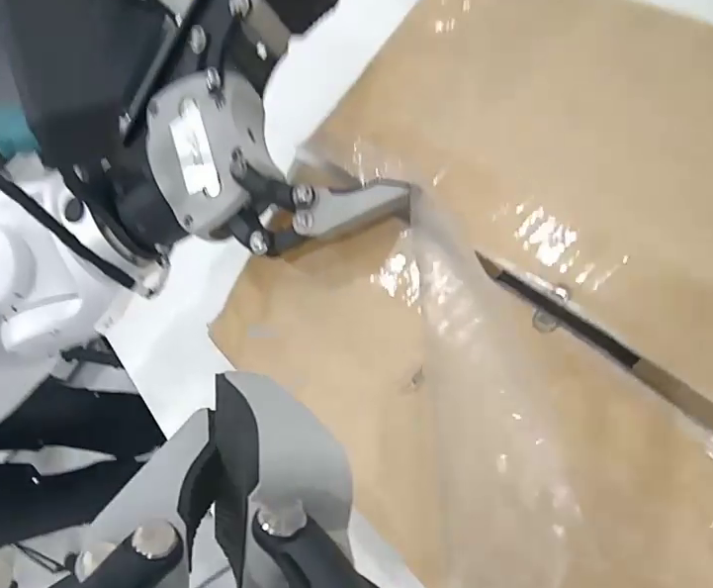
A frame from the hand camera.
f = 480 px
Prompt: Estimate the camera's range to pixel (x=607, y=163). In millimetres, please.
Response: 230 mm.

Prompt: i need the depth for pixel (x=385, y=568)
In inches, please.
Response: 14.7 in.

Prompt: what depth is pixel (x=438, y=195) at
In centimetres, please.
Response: 25.1 cm.

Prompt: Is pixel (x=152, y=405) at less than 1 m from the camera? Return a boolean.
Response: True

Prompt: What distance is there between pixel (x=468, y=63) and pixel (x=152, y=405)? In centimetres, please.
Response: 45.9 cm.

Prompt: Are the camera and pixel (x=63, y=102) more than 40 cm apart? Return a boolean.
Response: False

